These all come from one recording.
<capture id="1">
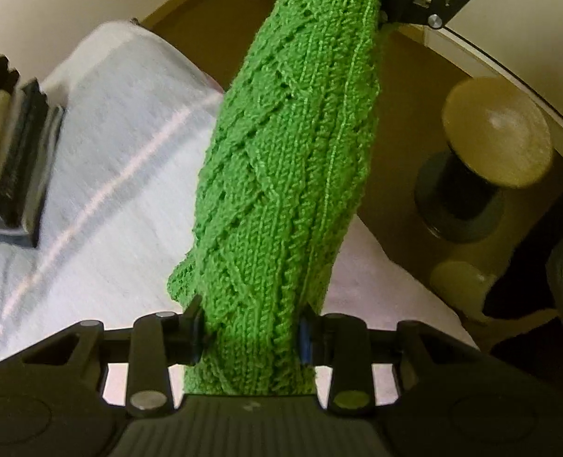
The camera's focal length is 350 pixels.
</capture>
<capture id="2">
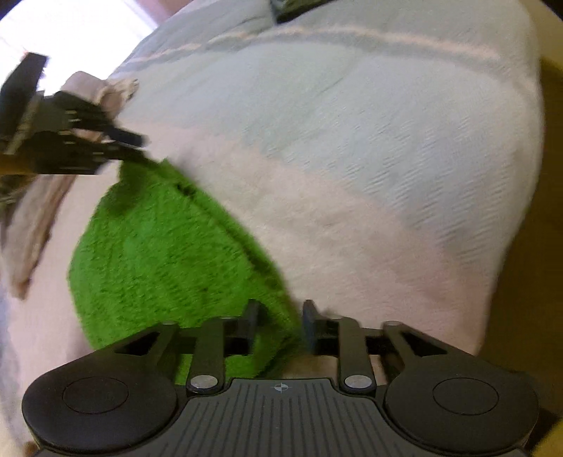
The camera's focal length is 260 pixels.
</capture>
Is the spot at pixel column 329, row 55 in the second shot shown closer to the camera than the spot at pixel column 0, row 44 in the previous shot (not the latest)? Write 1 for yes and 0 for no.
1

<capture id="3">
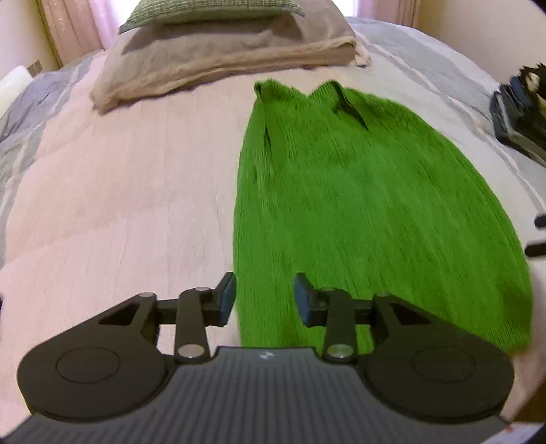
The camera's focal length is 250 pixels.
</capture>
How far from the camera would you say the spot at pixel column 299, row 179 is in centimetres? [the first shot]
11.9 centimetres

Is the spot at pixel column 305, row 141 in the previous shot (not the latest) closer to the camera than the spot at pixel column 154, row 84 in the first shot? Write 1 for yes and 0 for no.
1

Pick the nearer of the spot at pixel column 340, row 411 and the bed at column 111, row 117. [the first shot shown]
The spot at pixel column 340, row 411

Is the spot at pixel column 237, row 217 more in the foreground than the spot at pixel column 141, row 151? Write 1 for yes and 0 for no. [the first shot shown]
1

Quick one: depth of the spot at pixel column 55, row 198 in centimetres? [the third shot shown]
36.1 centimetres

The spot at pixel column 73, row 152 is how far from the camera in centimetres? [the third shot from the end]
56.5 centimetres

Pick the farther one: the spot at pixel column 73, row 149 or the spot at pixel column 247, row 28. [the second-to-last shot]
The spot at pixel column 247, row 28

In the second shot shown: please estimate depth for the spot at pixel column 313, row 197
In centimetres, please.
21.8 centimetres

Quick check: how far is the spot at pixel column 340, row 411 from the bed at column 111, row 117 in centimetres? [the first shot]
64.4 centimetres

